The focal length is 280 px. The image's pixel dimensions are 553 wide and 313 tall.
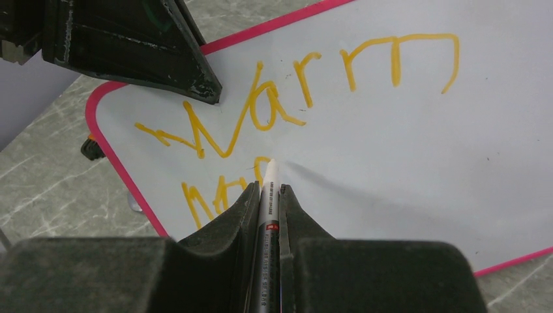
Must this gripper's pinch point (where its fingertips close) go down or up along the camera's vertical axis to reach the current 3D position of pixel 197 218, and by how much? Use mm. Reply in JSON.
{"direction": "down", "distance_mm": 30}

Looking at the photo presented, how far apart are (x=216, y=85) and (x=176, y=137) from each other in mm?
48

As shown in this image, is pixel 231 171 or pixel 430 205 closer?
pixel 231 171

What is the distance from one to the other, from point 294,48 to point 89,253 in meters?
0.167

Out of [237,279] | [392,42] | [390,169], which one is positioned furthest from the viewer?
[390,169]

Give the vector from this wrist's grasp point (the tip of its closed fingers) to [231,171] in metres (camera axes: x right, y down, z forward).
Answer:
(-0.031, -0.007, 0.055)

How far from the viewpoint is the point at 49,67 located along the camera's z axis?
0.492 m

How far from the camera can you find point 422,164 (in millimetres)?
218

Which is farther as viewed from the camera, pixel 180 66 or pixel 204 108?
pixel 204 108

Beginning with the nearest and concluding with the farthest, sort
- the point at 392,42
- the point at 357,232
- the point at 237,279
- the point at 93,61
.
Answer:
the point at 237,279 < the point at 93,61 < the point at 392,42 < the point at 357,232

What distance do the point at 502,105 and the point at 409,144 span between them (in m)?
0.074

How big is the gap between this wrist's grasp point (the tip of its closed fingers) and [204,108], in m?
0.077

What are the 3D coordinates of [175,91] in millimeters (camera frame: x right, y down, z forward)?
(-65, -39, 172)

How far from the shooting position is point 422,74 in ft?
0.631

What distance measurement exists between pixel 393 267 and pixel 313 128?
170 millimetres

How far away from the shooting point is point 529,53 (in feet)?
0.641

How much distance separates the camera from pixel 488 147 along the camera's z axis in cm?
21.8

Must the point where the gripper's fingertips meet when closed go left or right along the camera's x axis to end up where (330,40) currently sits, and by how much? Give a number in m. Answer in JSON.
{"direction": "right", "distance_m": 0.037}

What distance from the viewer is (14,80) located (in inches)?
18.38

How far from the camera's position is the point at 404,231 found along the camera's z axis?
24.3 cm

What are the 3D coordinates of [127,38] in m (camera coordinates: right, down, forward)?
(-0.080, -0.061, 0.146)

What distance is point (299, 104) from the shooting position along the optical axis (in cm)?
19.1

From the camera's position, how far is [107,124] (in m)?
0.185

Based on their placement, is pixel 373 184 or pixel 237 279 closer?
pixel 237 279

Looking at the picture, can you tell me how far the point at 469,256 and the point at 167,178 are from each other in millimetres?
279

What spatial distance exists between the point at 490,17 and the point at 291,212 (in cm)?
19.3

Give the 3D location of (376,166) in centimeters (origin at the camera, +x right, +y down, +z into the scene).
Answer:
(7.2, 0.9, 21.4)
